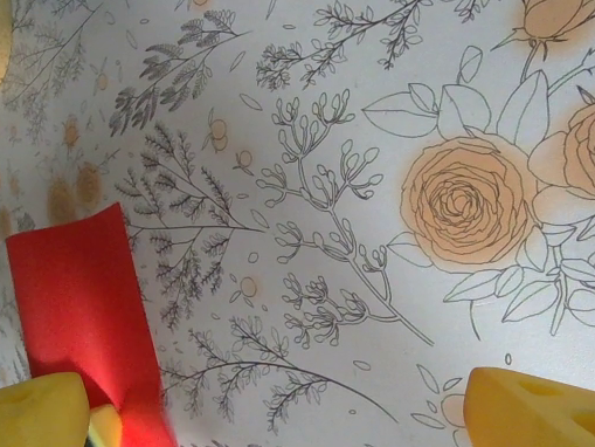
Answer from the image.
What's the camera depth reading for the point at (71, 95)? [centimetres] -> 27.3 cm or so.
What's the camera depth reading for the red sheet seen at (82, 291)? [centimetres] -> 25.2 cm or so.
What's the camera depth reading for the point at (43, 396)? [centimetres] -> 7.6 cm or so.
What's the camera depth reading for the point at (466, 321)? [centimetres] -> 14.3 cm or so.
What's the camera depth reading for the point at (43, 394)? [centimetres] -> 7.7 cm or so.
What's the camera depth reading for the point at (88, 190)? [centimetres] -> 27.2 cm or so.
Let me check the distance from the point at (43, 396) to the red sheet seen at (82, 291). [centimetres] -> Around 19.3 cm, point to point.
